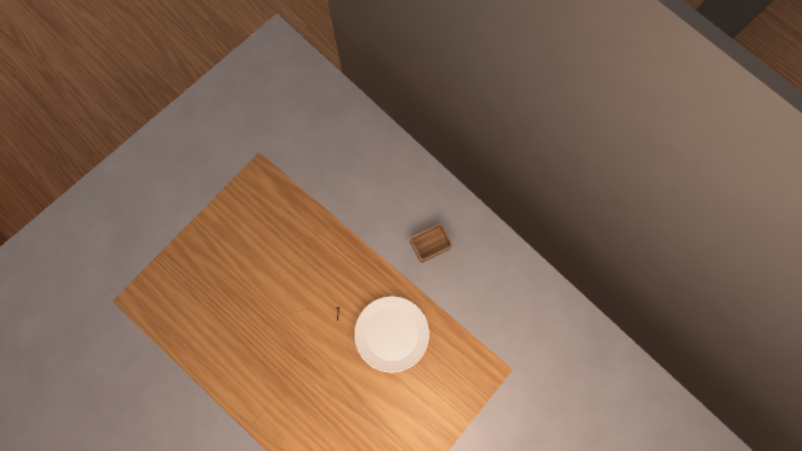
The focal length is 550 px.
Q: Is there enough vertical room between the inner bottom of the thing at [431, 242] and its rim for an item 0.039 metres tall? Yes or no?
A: no
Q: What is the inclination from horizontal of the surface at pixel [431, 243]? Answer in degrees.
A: 0 deg
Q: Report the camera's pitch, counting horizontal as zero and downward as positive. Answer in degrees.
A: 76 deg
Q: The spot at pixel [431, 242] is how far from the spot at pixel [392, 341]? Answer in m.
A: 0.209 metres
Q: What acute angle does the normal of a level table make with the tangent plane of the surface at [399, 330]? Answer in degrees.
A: 90 deg
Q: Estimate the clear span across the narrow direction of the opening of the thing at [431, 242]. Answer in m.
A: 0.046 metres
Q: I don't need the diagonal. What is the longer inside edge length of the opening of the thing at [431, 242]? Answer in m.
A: 0.065 metres
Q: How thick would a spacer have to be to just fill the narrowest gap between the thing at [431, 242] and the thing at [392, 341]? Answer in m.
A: 0.080 metres
